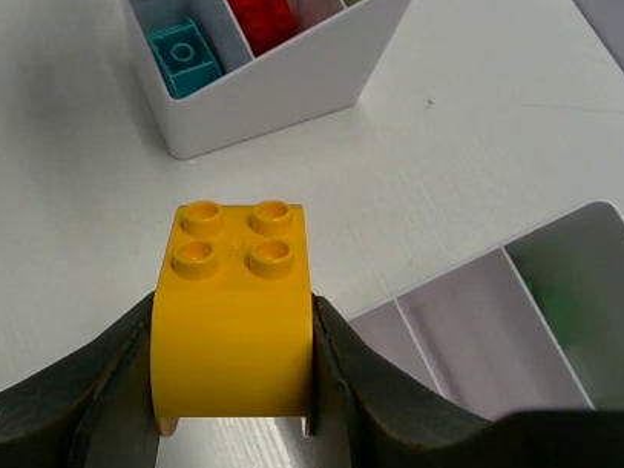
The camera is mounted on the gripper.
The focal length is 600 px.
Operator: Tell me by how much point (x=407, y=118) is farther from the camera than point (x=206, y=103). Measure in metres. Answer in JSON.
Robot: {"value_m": 0.103}
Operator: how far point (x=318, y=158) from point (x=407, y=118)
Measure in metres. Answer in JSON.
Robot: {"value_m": 0.076}
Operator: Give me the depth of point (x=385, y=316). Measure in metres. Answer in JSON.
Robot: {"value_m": 0.294}
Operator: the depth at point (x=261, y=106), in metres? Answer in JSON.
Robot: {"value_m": 0.369}
